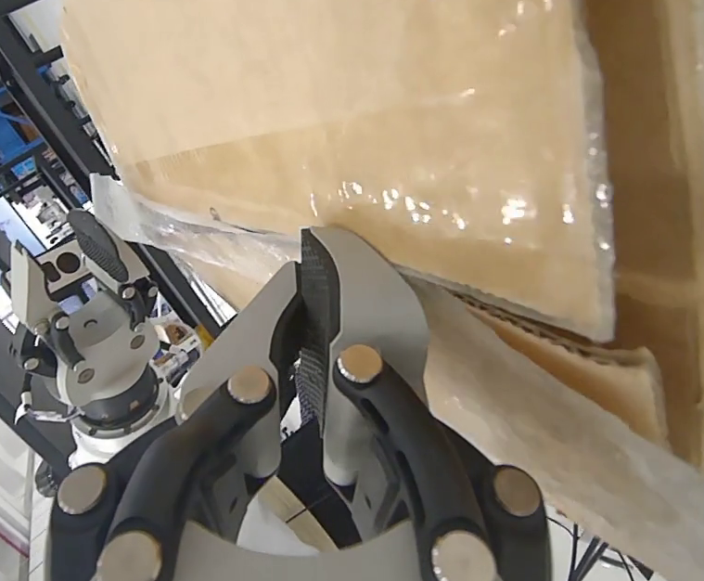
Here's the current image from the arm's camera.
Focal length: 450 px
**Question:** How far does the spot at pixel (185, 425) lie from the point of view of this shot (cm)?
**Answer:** 7.8

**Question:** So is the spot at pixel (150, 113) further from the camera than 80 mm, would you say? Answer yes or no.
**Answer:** yes

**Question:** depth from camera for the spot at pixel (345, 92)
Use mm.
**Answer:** 102

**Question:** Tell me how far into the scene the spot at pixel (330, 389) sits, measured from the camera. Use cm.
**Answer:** 8.6

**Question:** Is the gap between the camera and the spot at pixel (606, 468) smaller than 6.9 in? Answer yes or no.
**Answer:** yes

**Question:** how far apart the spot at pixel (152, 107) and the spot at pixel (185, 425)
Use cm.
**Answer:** 16.4

